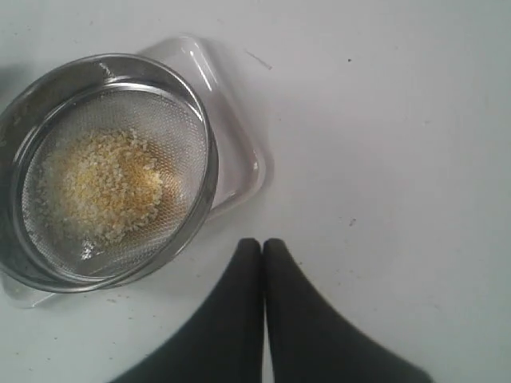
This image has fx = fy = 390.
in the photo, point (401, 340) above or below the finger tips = below
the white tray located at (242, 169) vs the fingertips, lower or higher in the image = higher
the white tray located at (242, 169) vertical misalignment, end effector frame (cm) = 5.1 down
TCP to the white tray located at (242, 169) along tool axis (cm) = 24.7
